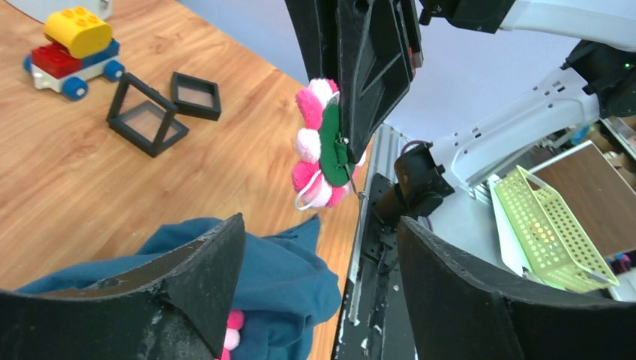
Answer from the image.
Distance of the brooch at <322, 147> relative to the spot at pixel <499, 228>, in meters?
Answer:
0.757
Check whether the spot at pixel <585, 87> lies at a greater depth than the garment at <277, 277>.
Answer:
yes
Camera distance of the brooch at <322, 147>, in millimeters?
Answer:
152
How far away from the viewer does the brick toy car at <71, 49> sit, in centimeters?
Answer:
36.0
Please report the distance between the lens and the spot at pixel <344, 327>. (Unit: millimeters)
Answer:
407
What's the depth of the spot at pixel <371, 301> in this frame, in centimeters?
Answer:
45.2
